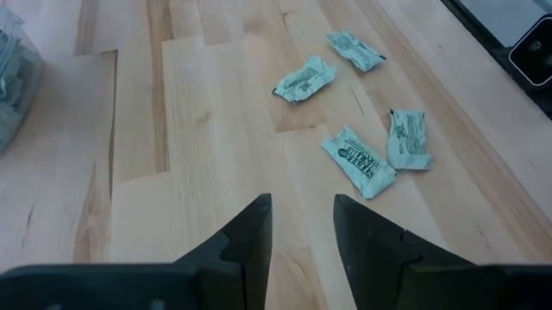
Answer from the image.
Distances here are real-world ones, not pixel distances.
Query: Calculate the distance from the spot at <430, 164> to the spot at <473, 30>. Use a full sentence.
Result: The distance separating the spot at <430, 164> and the spot at <473, 30> is roughly 7.2 in.
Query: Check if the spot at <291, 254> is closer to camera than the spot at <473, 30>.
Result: Yes.
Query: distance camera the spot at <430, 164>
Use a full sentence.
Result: Seen from the camera, the spot at <430, 164> lies at a depth of 8.3 in.
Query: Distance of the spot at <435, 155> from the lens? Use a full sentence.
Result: From the viewpoint of this photo, the spot at <435, 155> is 8.6 in away.
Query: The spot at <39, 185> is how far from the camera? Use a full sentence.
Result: The range from the camera to the spot at <39, 185> is 8.2 in.
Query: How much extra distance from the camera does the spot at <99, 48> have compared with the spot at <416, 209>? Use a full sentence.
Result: Along the optical axis, the spot at <99, 48> is offset behind the spot at <416, 209> by 3.4 in.
